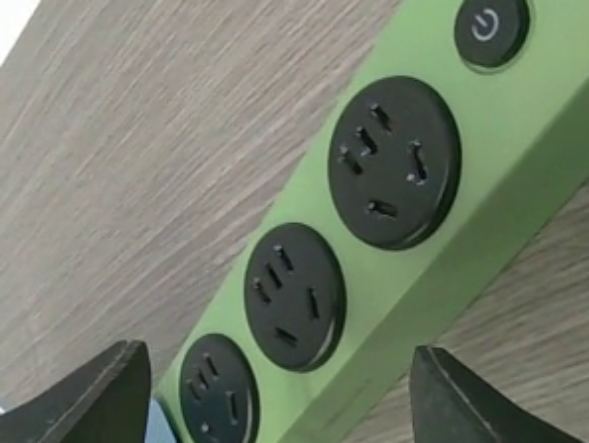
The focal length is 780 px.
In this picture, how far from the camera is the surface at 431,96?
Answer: 0.154 m
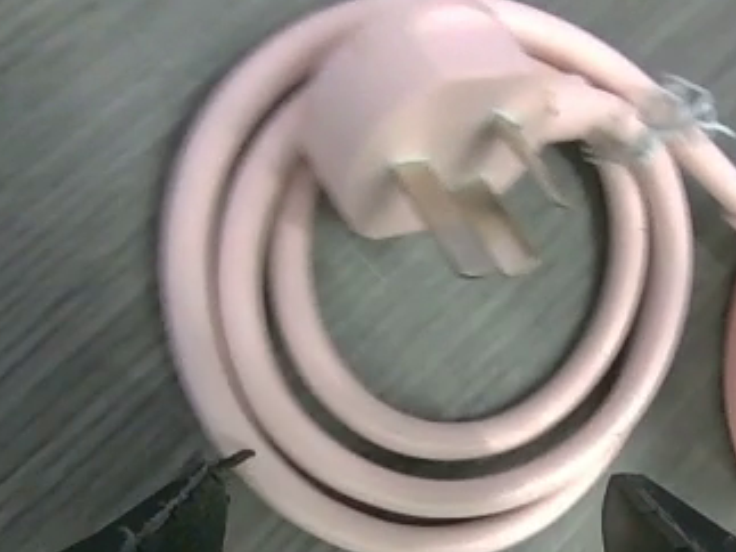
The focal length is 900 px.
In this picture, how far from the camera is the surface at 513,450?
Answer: 0.178 m
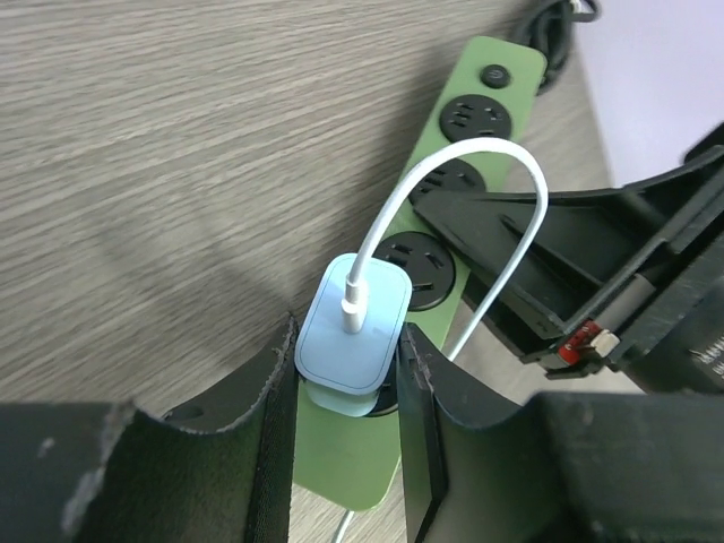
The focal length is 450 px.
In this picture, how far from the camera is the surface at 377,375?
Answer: 0.122 m
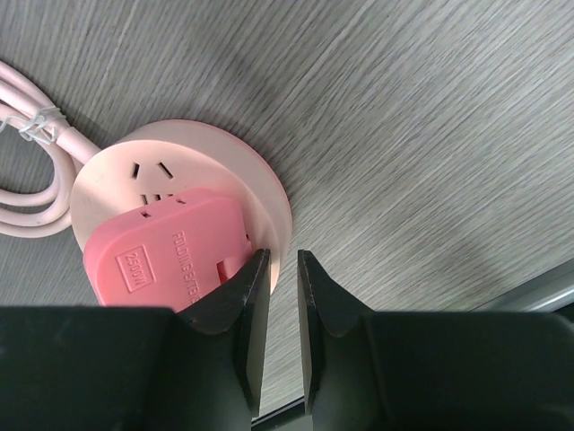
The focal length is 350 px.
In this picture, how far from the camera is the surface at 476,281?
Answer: 0.186 m
